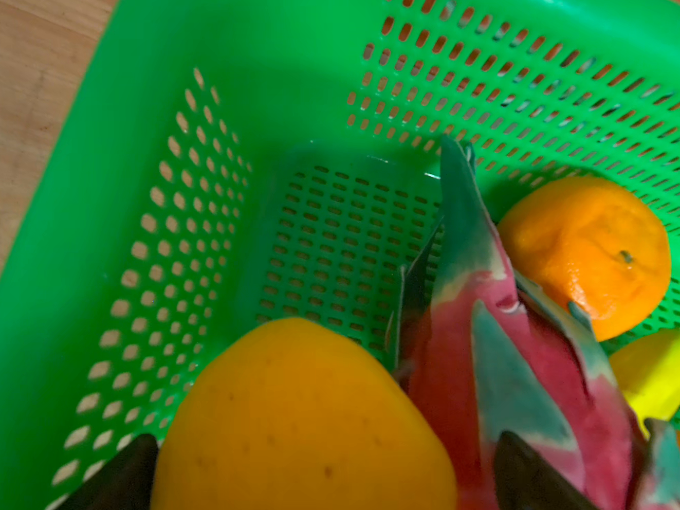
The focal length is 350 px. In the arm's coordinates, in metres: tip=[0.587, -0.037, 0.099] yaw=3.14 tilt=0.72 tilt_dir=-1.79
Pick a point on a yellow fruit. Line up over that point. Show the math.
Yellow fruit: pixel (292, 480)
Where the gripper would land: (321, 453)
Gap right in the picture ≈ -0.011 m
Gap up in the picture ≈ 0.002 m
Picture right, in the arm's axes = (cos(yaw), sin(yaw)) = (cos(3.14), sin(3.14)) = (-1.000, 0.002)
Picture up, in the arm's axes = (-sin(yaw), cos(yaw)) = (-0.002, -1.000)
Move = gap right · picture right + gap up · picture up = -0.011 · (-1.000, 0.002) + 0.002 · (-0.002, -1.000) = (0.011, -0.002) m
Target = tip + move = (0.587, -0.037) + (0.011, -0.002) = (0.598, -0.039) m
Distance to move = √(0.011² + (-0.002)²) = 0.011 m
Lined up before moving (within 0.02 m)? 0.011 < 0.02, so yes
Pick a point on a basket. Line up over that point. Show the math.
Basket: pixel (304, 90)
Where the gripper would land: (321, 453)
Gap right in the picture ≈ -0.002 m
Gap up in the picture ≈ 0.127 m
Picture right, in the arm's axes = (cos(yaw), sin(yaw)) = (cos(3.14), sin(3.14)) = (-1.000, 0.002)
Picture up, in the arm's axes = (-sin(yaw), cos(yaw)) = (-0.002, -1.000)
Move = gap right · picture right + gap up · picture up = -0.002 · (-1.000, 0.002) + 0.127 · (-0.002, -1.000) = (0.002, -0.127) m
Target = tip + move = (0.587, -0.037) + (0.002, -0.127) = (0.589, -0.164) m
Distance to move = √(0.002² + (-0.127)²) = 0.127 m
Lined up before moving (within 0.02 m)? 0.127 ≥ 0.02, so no
